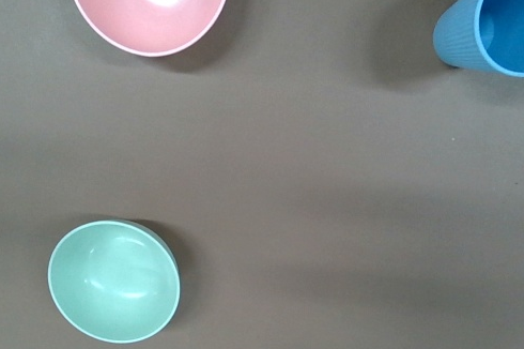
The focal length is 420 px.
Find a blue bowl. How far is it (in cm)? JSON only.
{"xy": [112, 271], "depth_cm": 46.3}
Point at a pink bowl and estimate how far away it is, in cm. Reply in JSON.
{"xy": [151, 9], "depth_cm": 37.9}
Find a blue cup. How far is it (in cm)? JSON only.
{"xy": [511, 27], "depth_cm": 35.8}
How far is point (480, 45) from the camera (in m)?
0.30
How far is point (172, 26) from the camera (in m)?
0.38
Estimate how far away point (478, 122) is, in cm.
40.7
